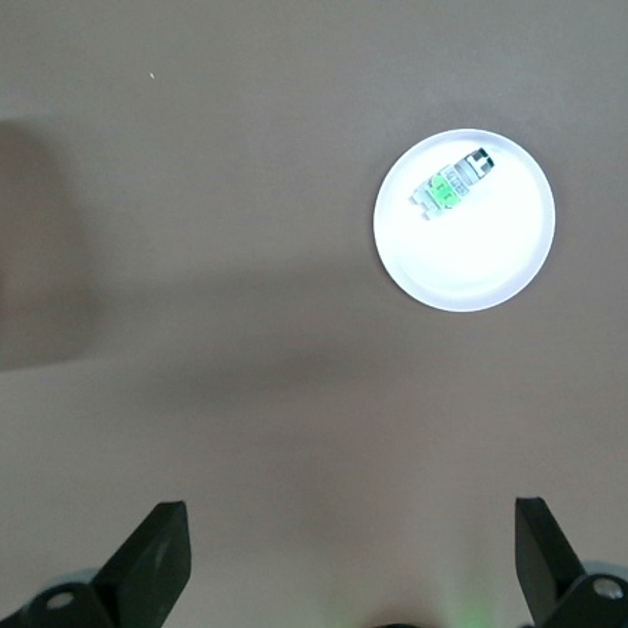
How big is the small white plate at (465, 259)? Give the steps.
Real span ≈ 18.3 cm
Edge pixels: (464, 129), (464, 311)
Span in the image = 311 − 129 = 182 px
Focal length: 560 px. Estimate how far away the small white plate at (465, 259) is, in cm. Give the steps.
Depth = focal length × real span ÷ span in the image = 560 × 18.3 ÷ 182 = 56.3 cm
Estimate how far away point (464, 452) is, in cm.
63.4
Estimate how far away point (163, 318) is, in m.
0.598
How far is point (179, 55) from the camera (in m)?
0.539
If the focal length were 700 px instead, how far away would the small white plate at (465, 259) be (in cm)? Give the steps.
Depth = focal length × real span ÷ span in the image = 700 × 18.3 ÷ 182 = 70.4 cm
